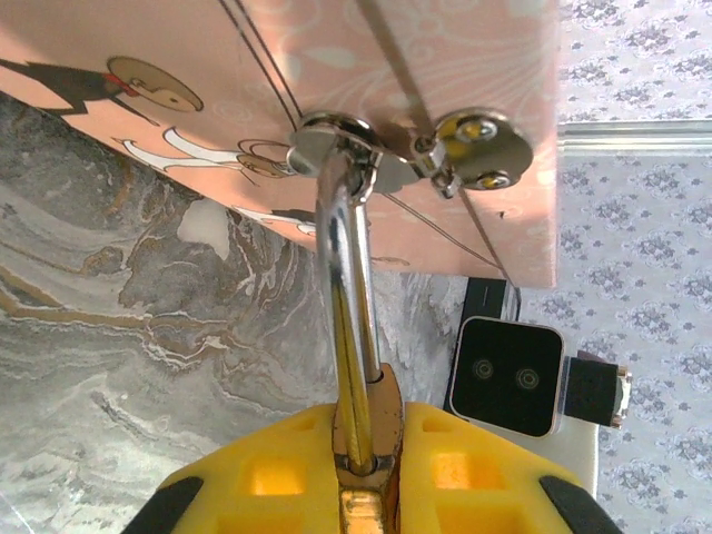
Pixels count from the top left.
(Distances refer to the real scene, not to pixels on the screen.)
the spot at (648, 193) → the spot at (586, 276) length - 16.7 centimetres
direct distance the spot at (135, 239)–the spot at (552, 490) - 10.2 centimetres
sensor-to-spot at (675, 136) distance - 67.1 centimetres
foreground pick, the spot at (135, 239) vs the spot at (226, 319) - The spot at (135, 239)
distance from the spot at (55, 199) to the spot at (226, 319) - 6.5 centimetres
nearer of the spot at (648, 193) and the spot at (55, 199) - The spot at (55, 199)
